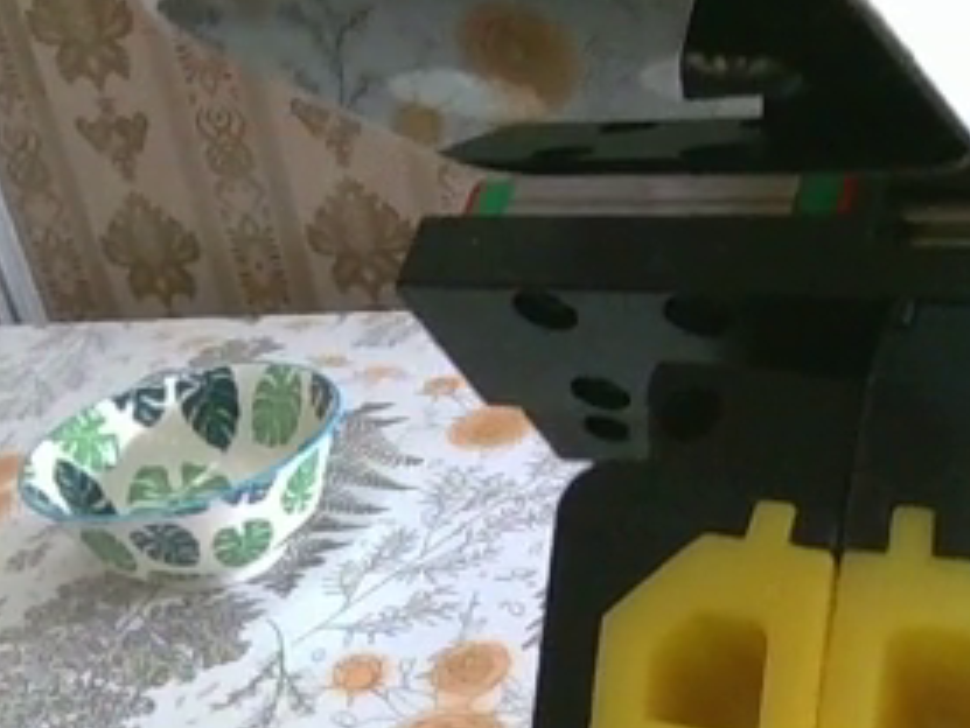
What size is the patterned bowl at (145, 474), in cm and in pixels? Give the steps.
True size ≈ 11.7 cm
Edge pixels: (22, 472), (323, 472)
Apparent size = 323 - 22 = 301 px
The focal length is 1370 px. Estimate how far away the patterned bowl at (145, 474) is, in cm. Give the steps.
Distance from the camera = focal length * true size / apparent size = 1370 * 11.7 / 301 = 53.3 cm
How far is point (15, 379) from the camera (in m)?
0.740
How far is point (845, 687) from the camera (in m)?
0.109
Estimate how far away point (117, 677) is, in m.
0.481
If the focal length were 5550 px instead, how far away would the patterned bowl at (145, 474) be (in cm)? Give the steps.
Distance from the camera = focal length * true size / apparent size = 5550 * 11.7 / 301 = 215.7 cm
